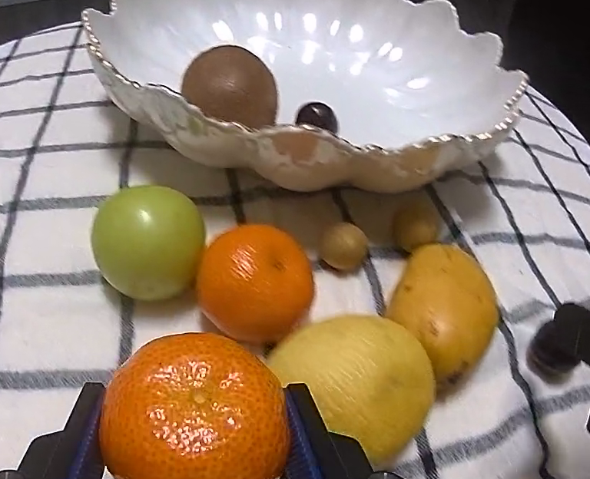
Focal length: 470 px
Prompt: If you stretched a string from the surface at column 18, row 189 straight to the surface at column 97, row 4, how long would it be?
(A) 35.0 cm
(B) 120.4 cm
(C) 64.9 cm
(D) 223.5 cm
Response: C

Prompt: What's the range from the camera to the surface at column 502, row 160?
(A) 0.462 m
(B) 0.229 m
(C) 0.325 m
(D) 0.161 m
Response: C

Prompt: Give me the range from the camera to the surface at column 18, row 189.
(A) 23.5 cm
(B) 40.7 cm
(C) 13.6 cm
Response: A

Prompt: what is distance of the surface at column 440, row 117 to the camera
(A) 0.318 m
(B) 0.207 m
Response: A

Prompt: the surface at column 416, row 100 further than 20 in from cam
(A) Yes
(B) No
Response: B

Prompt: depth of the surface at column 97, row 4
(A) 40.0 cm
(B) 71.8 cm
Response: B

